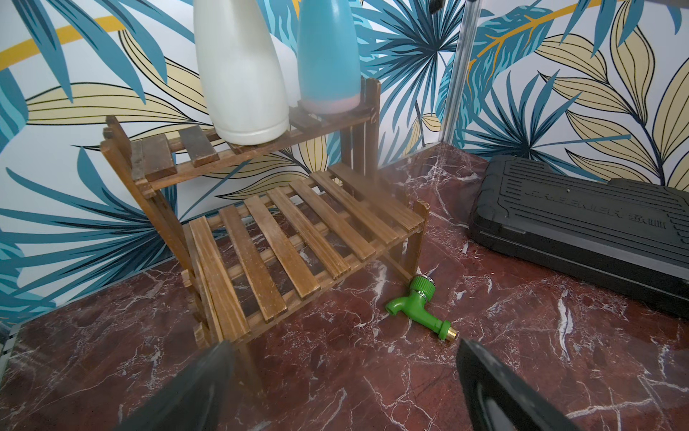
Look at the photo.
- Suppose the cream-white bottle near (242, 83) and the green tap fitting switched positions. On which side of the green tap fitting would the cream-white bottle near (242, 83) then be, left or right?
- Right
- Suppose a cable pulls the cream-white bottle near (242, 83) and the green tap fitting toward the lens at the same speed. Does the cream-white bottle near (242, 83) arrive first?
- Yes
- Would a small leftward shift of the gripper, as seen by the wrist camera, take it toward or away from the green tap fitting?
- Away from
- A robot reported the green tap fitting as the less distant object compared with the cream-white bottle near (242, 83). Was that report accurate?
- No
